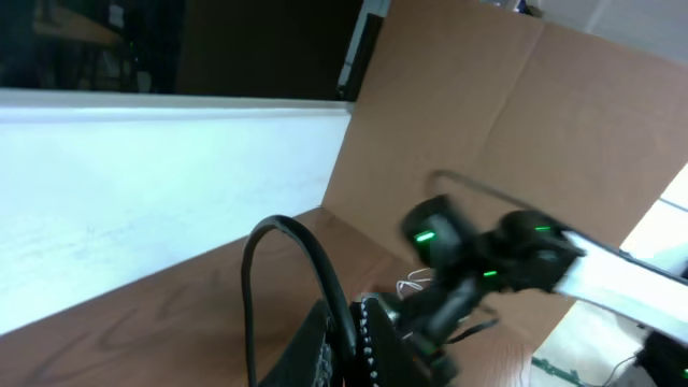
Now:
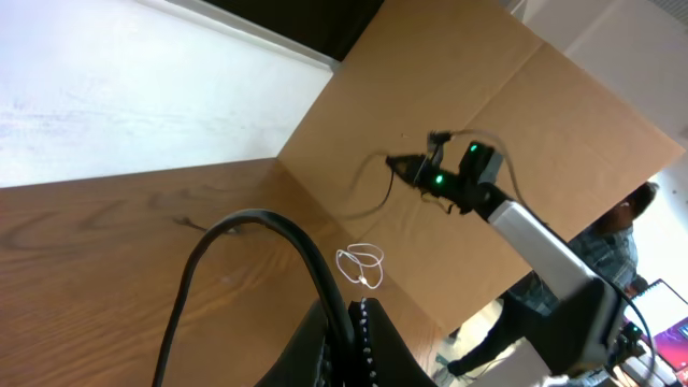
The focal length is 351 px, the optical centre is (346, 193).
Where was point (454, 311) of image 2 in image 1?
[538, 319]
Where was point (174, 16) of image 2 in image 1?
[191, 119]
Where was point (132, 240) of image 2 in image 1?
[202, 318]
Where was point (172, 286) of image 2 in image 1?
[243, 354]
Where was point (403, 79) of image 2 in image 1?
[416, 100]
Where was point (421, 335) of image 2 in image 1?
[508, 353]
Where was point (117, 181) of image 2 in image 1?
[182, 267]
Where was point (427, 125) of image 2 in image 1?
[452, 137]
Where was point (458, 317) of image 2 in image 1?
[545, 325]
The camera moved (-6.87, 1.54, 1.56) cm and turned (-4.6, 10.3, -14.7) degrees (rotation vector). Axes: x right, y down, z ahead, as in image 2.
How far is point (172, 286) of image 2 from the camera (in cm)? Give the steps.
Same point in image 1: (243, 354)
Lens distortion: small
Without the rotation = (243, 354) rotated by (4.6, -10.3, 14.7) degrees = (138, 292)
Disparity in x = 138 - 172 = -34 px
Pixels from centre = 138 - 346 = -208 px
Depth = (focal length × move right - pixels from centre × move ahead) / disparity = (351 × (-6.87) - (-208) × 1.56) / (-34) = (-2411.37 - (-324.48)) / (-34) = -2086.89 / (-34) = 61.4 cm
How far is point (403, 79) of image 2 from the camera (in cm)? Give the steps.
Same point in image 1: (416, 100)
Lens distortion: small
Without the rotation = (416, 100) rotated by (4.6, -10.3, 14.7) degrees = (378, 85)
Disparity in x = 378 - 403 = -25 px
Pixels from centre = 378 - 346 = 32 px
Depth = (focal length × move right - pixels from centre × move ahead) / disparity = (351 × (-6.87) - 32 × 1.56) / (-25) = (-2411.37 - 49.92) / (-25) = -2461.29 / (-25) = 98.5 cm
